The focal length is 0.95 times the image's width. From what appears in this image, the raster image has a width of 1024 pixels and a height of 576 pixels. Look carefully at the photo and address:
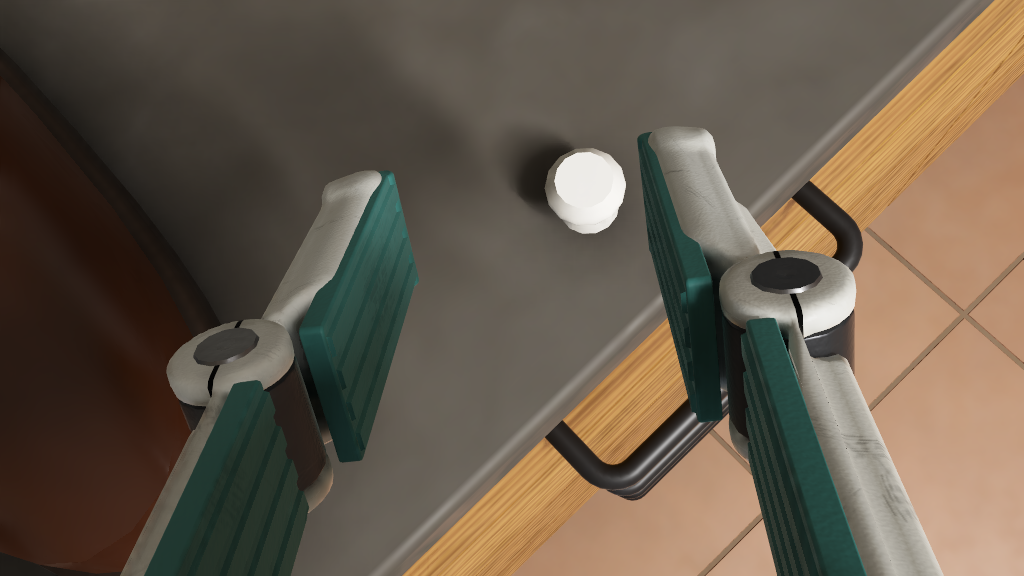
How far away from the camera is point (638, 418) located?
27.40 inches

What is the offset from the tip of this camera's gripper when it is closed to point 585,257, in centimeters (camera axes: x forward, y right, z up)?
(11.0, 2.0, 0.3)

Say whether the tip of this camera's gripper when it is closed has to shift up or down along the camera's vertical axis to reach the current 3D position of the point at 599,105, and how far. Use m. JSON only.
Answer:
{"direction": "up", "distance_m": 0.048}

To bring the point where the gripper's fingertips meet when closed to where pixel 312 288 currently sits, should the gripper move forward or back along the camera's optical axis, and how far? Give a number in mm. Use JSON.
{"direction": "back", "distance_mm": 27}

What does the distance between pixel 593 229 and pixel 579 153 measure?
0.085ft

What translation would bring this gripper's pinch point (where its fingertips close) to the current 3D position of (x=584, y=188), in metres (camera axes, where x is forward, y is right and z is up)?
(0.091, 0.018, 0.021)

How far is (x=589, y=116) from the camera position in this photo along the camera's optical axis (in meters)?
0.291

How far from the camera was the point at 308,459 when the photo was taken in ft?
0.450

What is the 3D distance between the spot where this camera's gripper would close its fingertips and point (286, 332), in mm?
51

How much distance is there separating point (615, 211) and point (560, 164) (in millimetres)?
26

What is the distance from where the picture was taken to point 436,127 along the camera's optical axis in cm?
29.7

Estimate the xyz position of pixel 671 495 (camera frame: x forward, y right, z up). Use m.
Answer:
(1.115, 0.182, -0.237)

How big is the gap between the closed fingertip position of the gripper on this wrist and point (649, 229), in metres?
0.025

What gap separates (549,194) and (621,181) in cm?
2.0

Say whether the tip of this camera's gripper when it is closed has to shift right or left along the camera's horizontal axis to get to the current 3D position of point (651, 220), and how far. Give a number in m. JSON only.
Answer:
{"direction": "right", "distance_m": 0.023}

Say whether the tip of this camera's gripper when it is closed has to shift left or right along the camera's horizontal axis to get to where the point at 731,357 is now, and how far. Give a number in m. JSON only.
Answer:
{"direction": "right", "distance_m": 0.027}

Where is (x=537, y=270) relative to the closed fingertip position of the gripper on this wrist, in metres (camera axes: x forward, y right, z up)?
(0.111, 0.006, -0.001)

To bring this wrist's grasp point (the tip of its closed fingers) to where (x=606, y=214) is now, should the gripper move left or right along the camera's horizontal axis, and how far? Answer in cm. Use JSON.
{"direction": "right", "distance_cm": 2.4}

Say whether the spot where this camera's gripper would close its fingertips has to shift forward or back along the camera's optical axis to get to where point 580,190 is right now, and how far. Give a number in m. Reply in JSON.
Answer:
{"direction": "forward", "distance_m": 0.091}

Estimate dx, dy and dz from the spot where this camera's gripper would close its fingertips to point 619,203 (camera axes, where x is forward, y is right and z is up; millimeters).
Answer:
(94, 28, 17)
